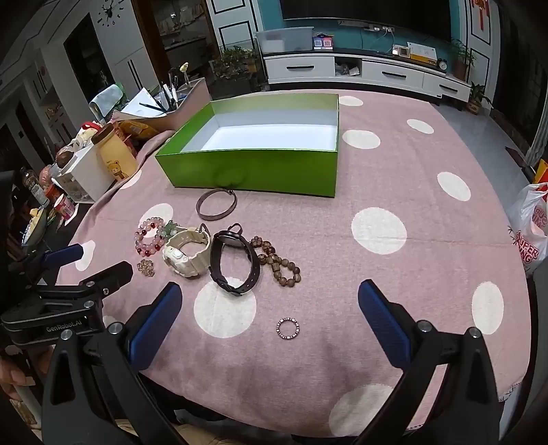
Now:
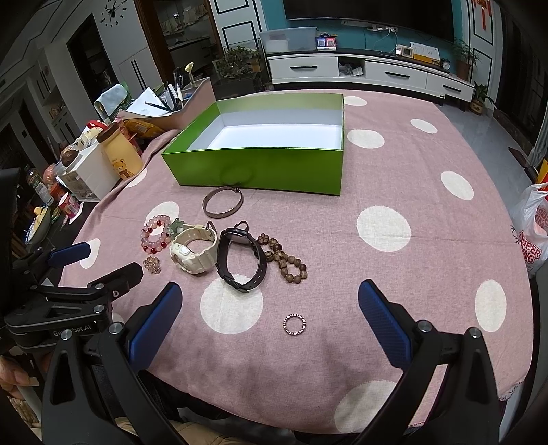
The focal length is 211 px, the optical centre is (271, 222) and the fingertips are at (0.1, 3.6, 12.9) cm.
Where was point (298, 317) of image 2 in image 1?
[291, 321]
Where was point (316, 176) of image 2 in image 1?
[310, 178]
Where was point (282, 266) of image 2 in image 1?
[275, 269]
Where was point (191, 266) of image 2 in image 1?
[184, 270]
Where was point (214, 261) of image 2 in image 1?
[207, 264]
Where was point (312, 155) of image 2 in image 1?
[306, 157]
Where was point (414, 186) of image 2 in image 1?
[409, 187]
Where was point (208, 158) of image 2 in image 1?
[201, 159]
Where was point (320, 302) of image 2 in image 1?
[313, 305]
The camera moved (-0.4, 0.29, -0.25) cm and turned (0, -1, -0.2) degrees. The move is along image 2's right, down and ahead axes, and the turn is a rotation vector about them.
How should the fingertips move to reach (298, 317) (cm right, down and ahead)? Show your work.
Match in image 1: (291, 321)
Lens distortion: small
Without the rotation = (291, 321) rotated by (0, 1, 0.2) degrees = (294, 321)
Shift in x = 294 − 298 = -4 px, too small to triangulate
Estimated depth ≈ 19.2 cm
Right of the camera ≈ 2.7 cm
Down from the camera ≈ 9.4 cm
From the fingertips = (right, down, depth) − fingertips = (2.7, 9.4, 19.2) − (0.1, 3.6, 12.9) = (2.6, 5.8, 6.3) cm
Between the fingers? no
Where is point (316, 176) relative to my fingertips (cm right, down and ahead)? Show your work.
Match in image 1: (310, 178)
Lens distortion: small
Without the rotation = (310, 178) rotated by (0, 1, 0.2) degrees = (314, 178)
Shift in x = 314 − 316 = -2 px, too small to triangulate
Estimated depth ≈ 25.7 cm
Right of the camera ≈ 5.7 cm
Down from the camera ≈ -5.7 cm
From the fingertips = (right, down, depth) − fingertips = (5.7, -5.7, 25.7) − (0.1, 3.6, 12.9) = (5.6, -9.3, 12.8) cm
Between the fingers? no
